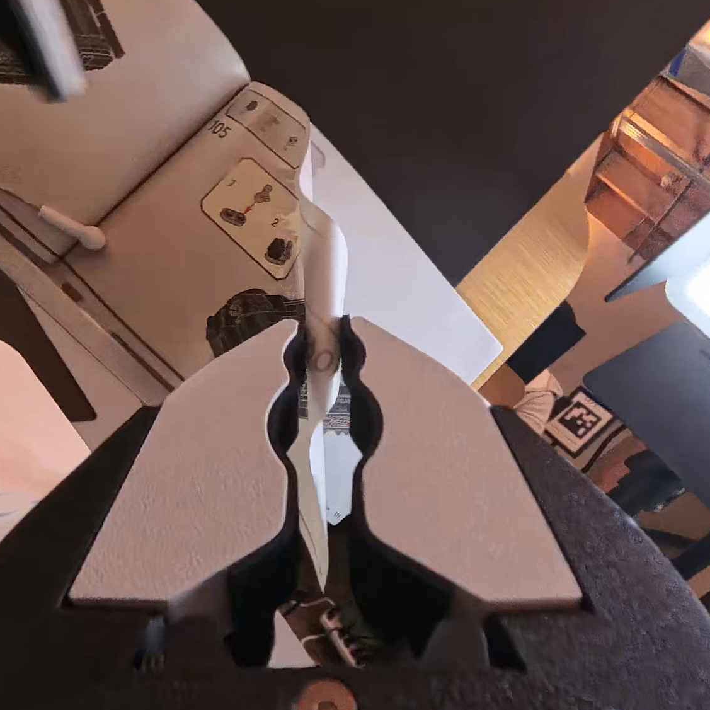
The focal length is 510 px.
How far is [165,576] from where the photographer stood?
0.065 metres

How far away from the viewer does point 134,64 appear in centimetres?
21.4

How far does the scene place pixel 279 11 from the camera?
0.241 metres

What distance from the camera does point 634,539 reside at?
73 mm

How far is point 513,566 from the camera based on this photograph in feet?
0.224

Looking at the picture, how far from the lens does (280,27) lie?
0.241 m

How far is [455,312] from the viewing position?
250mm

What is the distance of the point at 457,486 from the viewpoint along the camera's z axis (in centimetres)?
8.0

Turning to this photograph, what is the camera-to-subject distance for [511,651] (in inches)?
2.37

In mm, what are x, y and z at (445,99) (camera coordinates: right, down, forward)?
(44, -126, 256)

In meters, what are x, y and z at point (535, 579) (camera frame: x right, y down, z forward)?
(0.023, 0.029, 0.067)

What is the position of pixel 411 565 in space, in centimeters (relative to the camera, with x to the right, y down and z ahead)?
(0.7, 2.8, 6.8)
